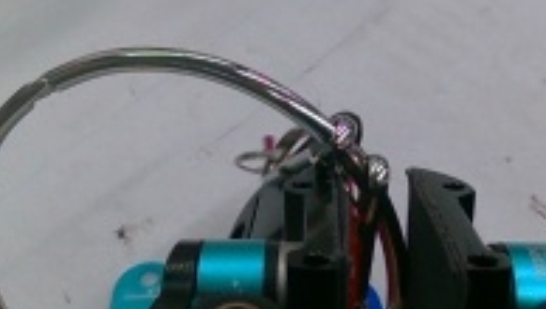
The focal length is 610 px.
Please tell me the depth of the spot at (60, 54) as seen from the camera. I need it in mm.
249 mm
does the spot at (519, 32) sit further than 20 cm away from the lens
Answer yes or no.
yes
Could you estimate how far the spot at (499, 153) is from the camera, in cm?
22.4 cm
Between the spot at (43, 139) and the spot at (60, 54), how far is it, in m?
0.039 m
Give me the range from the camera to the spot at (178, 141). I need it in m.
0.228 m
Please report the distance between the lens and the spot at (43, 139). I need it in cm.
23.0 cm
